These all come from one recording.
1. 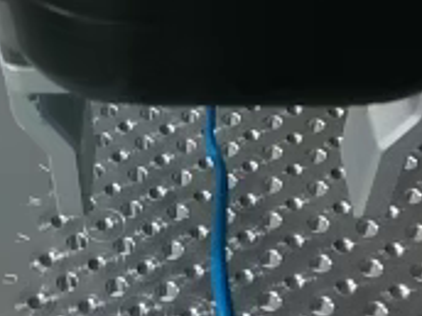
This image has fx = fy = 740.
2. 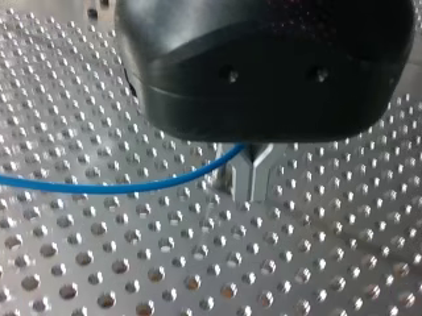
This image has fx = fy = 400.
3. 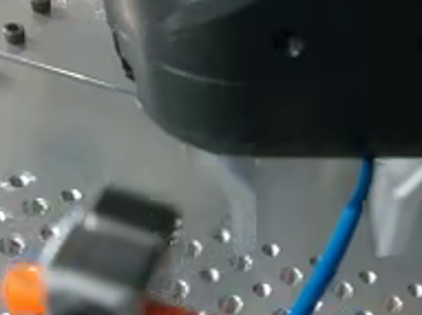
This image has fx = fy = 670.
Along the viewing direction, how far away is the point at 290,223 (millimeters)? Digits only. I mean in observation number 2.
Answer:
247
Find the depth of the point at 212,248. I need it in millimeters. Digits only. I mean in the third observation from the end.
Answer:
298
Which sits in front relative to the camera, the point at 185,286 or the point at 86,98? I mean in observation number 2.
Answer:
point at 185,286
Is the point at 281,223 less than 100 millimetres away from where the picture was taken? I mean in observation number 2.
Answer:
no
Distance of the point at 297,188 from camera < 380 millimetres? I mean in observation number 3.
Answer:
yes
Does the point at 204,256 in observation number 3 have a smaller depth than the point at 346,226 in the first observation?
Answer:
yes
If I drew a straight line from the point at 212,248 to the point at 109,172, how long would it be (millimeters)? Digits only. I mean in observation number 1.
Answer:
64
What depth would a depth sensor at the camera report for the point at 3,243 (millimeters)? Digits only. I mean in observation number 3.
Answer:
245
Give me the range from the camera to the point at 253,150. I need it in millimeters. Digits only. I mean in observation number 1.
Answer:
346
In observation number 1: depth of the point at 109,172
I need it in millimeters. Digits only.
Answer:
332
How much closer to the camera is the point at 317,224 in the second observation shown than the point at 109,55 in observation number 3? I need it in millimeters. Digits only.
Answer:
86
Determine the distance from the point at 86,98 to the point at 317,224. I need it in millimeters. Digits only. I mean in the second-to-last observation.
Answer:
196
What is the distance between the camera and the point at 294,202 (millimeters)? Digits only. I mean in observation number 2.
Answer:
260
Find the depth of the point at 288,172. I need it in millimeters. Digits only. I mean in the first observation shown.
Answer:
342
